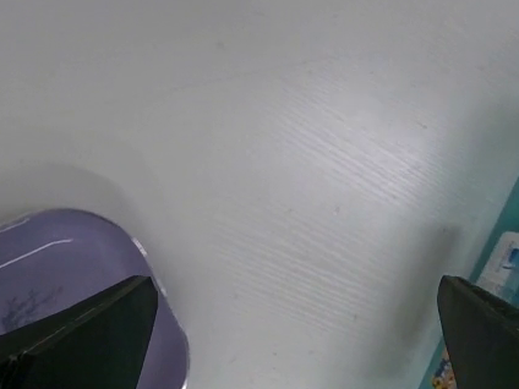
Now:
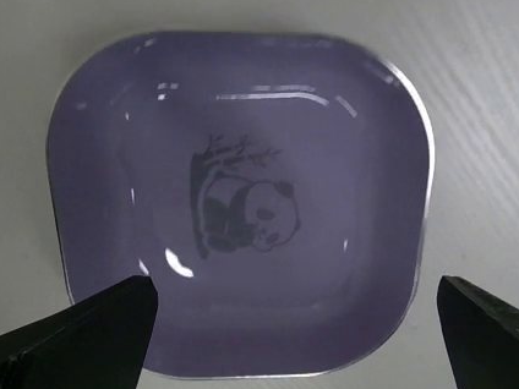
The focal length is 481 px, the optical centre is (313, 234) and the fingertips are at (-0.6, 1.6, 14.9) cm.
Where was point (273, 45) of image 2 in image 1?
[14, 227]
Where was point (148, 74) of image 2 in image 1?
out of view
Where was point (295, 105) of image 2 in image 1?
[55, 250]
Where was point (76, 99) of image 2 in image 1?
out of view
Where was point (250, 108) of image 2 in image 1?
[25, 268]
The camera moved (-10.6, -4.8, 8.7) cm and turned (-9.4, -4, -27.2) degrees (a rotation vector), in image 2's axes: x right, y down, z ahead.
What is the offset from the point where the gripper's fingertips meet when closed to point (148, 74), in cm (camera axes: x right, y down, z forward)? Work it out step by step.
Same point in image 1: out of view, so can't triangulate
Depth ~ 18.0 cm
Right of the camera = (x - centre x) * depth / focal length = (148 - 313) * 18.0 / 481 = -6.2 cm
Down from the camera = (y - centre y) * depth / focal length = (74 - 234) * 18.0 / 481 = -6.0 cm
From the fingertips = (right, down, depth) - fingertips = (-6.2, -6.0, 18.0) - (-0.6, 1.6, 14.9) = (-5.6, -7.6, 3.1) cm
Is that point where the fingertips would close? no
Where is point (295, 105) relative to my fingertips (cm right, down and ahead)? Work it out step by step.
Same point in image 1: (55, 250)
Lens distortion: small
Corrected for the turn = (55, 250) rotated by (9.4, 4, 27.2) degrees = (128, 62)
Shift in x = 128 - 295 = -167 px
Pixels from centre = 128 - 313 = -185 px
Depth = (focal length * move right - pixels from centre * move ahead) / shift = (481 * (-10.6) - (-185) * 8.7) / (-167) = (-5098.6 - (-1609.5)) / (-167) = -3489.1 / (-167) = 20.9 cm
Right of the camera = (x - centre x) * depth / focal length = (295 - 313) * 20.9 / 481 = -0.8 cm
Down from the camera = (y - centre y) * depth / focal length = (105 - 234) * 20.9 / 481 = -5.6 cm
From the fingertips = (right, down, depth) - fingertips = (-0.8, -5.6, 20.9) - (-0.6, 1.6, 14.9) = (-0.2, -7.2, 6.0) cm
Is that point where the fingertips would close? no
